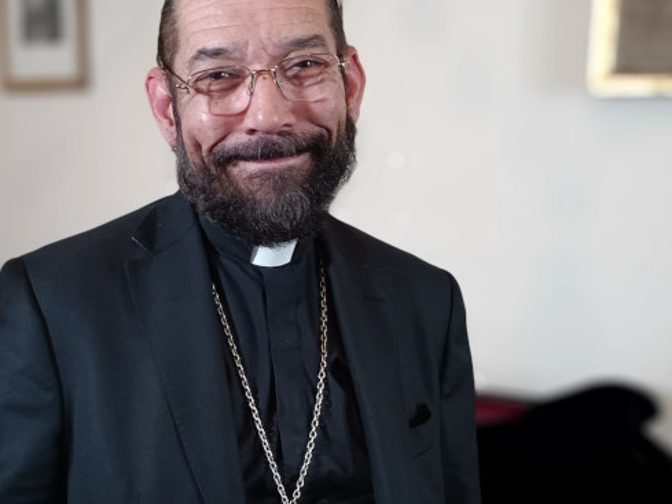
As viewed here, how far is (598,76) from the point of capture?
8.15 ft

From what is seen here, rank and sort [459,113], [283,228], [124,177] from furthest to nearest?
[459,113]
[124,177]
[283,228]

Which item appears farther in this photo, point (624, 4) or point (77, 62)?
point (624, 4)

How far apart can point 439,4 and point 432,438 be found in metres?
1.47

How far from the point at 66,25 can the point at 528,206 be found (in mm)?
1581

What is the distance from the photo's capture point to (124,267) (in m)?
0.93

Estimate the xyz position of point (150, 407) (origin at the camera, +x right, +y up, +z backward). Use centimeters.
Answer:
(-20, -16, -89)

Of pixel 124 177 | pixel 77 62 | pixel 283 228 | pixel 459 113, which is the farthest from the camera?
pixel 459 113

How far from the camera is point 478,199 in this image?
2.41 metres

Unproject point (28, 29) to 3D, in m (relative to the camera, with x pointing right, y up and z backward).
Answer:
(-0.55, 0.40, -1.49)

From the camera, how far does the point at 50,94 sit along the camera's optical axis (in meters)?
1.43

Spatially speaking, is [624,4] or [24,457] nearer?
[24,457]

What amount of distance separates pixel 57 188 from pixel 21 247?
16 centimetres

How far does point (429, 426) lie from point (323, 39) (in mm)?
459

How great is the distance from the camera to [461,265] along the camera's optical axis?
1525 mm

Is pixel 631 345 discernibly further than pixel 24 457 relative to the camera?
Yes

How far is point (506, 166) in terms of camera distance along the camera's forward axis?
8.30 feet

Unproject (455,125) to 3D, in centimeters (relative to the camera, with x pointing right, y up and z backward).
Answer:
(30, 32, -229)

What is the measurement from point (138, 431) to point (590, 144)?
1962 millimetres

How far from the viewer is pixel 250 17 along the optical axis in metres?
0.80

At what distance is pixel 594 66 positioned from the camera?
248cm

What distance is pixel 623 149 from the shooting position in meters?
2.54

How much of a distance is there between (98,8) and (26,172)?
0.62 metres
